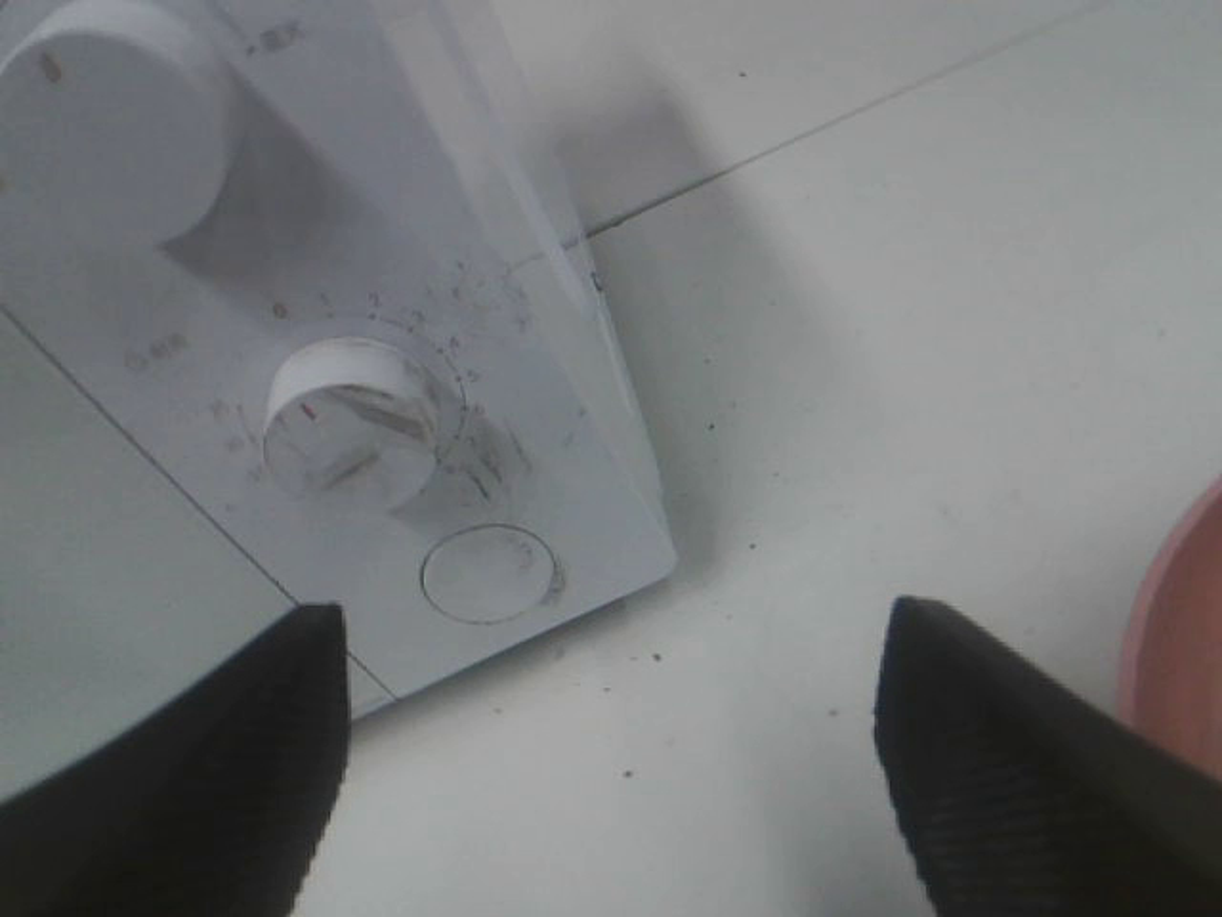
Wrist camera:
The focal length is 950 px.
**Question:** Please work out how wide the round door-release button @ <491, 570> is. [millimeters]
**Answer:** Roughly 35mm.

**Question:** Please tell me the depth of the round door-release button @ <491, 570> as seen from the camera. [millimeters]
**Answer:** About 254mm.

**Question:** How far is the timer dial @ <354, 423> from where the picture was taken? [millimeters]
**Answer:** Around 201mm.

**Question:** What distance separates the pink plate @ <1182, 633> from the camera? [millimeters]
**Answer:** It's about 193mm away.

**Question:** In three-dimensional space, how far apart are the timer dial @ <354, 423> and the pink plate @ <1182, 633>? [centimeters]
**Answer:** About 17.4cm.

